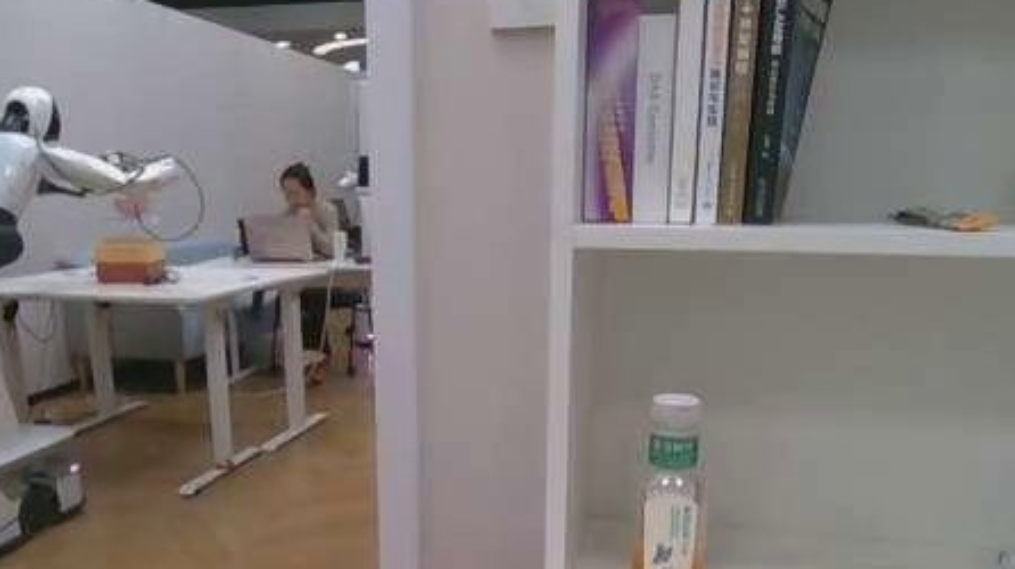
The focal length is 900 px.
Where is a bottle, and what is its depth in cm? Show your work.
Location: (670, 545)
Endpoints: (638, 512), (699, 512)
Size in the image = 699 - 638 = 61 px
Actual size ≈ 5.1 cm
Depth = focal length * actual size / size in the image = 900 * 5.1 / 61 = 75.2 cm
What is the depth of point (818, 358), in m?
0.95
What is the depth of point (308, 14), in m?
5.83
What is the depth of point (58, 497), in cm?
294.3
